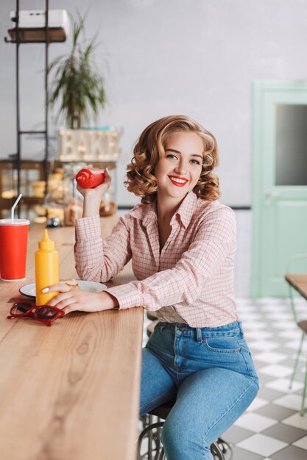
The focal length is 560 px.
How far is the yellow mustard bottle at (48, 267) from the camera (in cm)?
138.4
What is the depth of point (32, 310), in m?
1.313
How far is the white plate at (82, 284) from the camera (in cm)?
159.9
